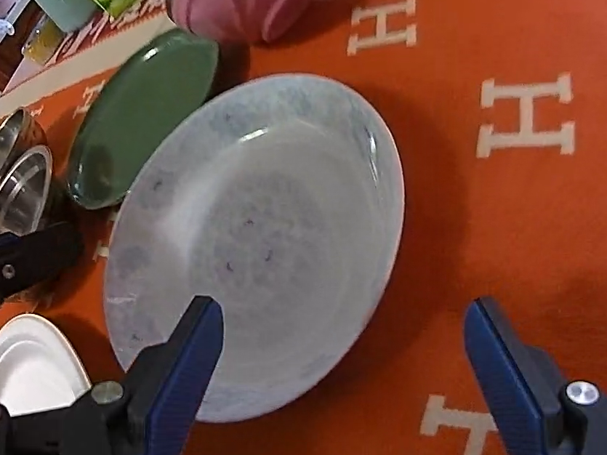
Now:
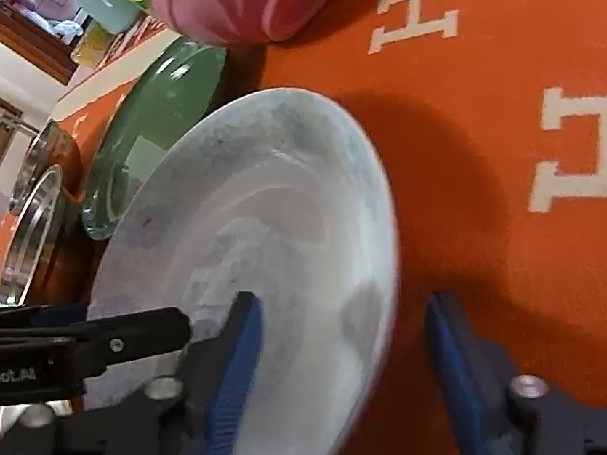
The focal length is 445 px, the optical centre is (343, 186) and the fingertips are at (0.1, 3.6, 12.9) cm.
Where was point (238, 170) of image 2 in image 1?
[244, 141]
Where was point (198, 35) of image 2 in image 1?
[206, 33]
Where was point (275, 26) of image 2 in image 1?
[270, 30]
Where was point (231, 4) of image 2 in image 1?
[243, 11]
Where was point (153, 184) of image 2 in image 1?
[163, 154]
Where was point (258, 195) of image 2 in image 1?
[265, 160]
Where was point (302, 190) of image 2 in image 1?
[306, 150]
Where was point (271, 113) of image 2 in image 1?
[279, 93]
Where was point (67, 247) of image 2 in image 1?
[53, 219]
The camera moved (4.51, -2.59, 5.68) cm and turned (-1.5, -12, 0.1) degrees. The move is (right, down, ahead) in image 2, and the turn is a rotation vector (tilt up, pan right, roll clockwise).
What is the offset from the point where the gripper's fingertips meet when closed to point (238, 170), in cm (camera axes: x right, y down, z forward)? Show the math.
Match in image 1: (244, 141)
Lens distortion: small
With the camera's turn undone = (244, 141) rotated by (1.5, 12, -0.1) degrees = (339, 130)
Parallax in x = 339 − 238 = 101 px
Pixels from centre = 339 − 343 = -4 px
Depth = (focal length × move right − pixels from centre × move ahead) / parallax = (445 × 4.51 − (-4) × 5.68) / 101 = (2006.95 − (-22.72)) / 101 = 2029.67 / 101 = 20.1 cm
Right of the camera ≈ -4.9 cm
Down from the camera ≈ -0.8 cm
Offset = (right, down, depth) − fingertips = (-4.9, -0.8, 20.1) − (0.1, 3.6, 12.9) = (-5.0, -4.4, 7.2) cm
Between the fingers? no
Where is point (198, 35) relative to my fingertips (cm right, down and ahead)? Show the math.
Match in image 1: (206, 33)
Lens distortion: large, but it has little effect on this depth
With the camera's turn undone = (206, 33) rotated by (1.5, 12, -0.1) degrees = (302, 27)
Parallax in x = 302 − 198 = 104 px
Pixels from centre = 302 − 343 = -41 px
Depth = (focal length × move right − pixels from centre × move ahead) / parallax = (445 × 4.51 − (-41) × 5.68) / 104 = (2006.95 − (-232.88)) / 104 = 2239.83 / 104 = 21.5 cm
Right of the camera ≈ -7.6 cm
Down from the camera ≈ -7.9 cm
Offset = (right, down, depth) − fingertips = (-7.6, -7.9, 21.5) − (0.1, 3.6, 12.9) = (-7.7, -11.5, 8.6) cm
Between the fingers? no
